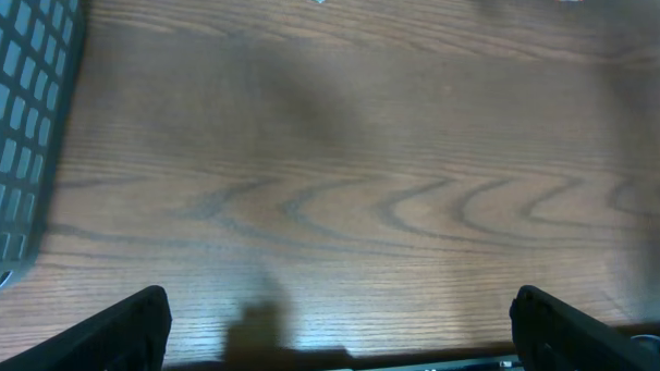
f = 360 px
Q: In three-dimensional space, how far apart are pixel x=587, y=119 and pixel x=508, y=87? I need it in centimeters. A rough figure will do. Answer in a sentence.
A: A string stretched from pixel x=587, y=119 to pixel x=508, y=87 would measure 13 cm.
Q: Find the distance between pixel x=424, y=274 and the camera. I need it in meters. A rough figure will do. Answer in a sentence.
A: Seen from the camera, pixel x=424, y=274 lies at a depth of 0.42 m.
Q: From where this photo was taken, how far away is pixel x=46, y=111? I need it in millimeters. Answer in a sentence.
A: From where the picture was taken, pixel x=46, y=111 is about 345 mm away.
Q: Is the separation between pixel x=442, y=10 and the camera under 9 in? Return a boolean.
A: false
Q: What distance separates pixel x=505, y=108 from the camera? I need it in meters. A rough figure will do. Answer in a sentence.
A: In camera coordinates, pixel x=505, y=108 has a depth of 0.48 m.
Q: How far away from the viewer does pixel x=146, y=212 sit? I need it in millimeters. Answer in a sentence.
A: Measured from the camera, pixel x=146, y=212 is 382 mm away.
